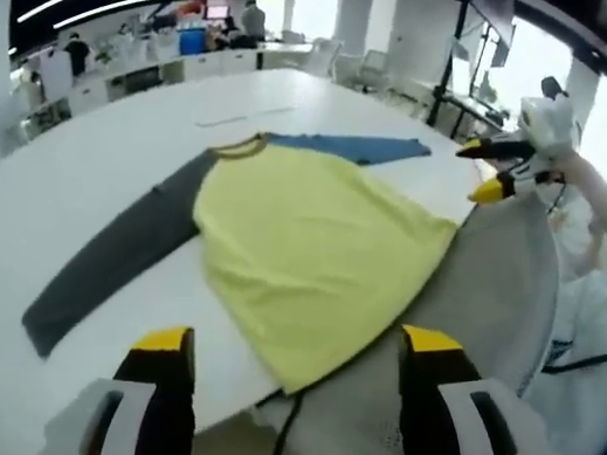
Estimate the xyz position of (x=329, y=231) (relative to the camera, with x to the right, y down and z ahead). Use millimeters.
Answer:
(36, 5, 348)

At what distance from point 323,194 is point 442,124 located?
5.771 ft

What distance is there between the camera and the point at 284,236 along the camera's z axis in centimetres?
33.0

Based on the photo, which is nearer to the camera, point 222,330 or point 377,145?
point 222,330

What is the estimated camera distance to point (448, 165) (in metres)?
0.58

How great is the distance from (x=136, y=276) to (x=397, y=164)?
54.0 cm

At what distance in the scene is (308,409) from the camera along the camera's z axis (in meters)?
0.18

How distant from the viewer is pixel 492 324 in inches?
10.07

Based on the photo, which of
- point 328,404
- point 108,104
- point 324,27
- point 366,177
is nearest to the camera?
point 328,404

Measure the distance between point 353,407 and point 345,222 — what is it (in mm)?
251

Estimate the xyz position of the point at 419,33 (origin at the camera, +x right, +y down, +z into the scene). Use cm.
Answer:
(221.5, -361.1, 319.2)

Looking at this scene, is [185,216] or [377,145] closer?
[185,216]

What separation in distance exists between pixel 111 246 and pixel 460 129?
2172 mm

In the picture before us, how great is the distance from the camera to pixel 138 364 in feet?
0.23

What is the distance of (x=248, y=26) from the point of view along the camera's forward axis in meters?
3.37

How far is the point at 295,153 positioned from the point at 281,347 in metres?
0.38

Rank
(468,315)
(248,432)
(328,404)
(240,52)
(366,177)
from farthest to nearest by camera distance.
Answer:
(240,52) → (366,177) → (468,315) → (328,404) → (248,432)

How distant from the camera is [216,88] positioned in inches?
32.71

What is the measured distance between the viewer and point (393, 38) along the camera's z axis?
3614 millimetres

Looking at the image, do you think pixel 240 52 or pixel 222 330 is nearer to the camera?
pixel 222 330

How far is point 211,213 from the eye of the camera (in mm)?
339

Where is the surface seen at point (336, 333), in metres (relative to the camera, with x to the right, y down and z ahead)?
(0.035, 0.111, 0.242)

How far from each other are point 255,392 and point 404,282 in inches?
8.68
